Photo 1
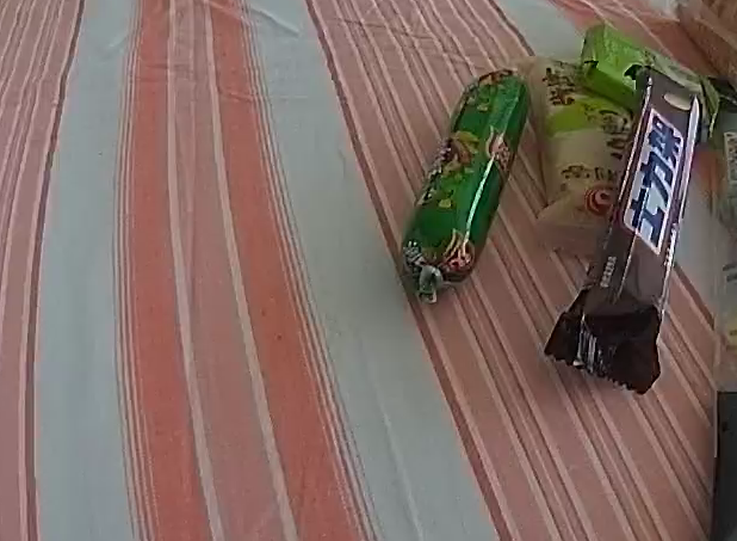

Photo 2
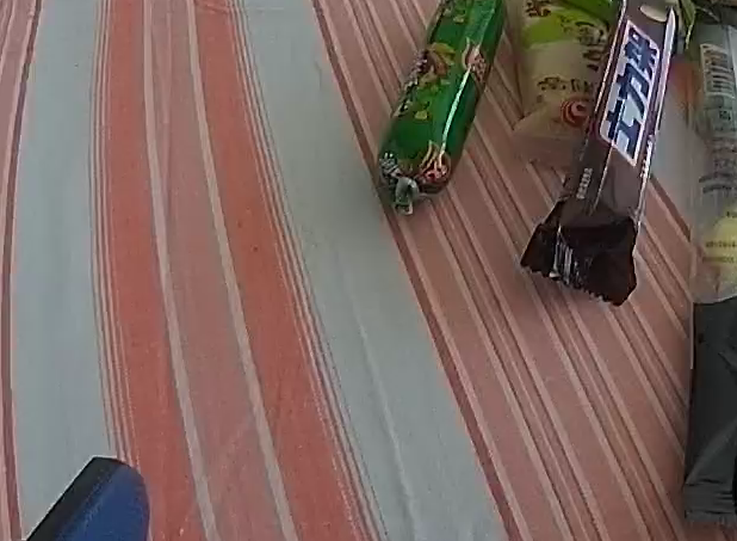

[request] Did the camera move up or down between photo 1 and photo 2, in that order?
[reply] Down
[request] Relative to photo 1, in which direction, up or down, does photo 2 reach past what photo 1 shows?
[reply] Down
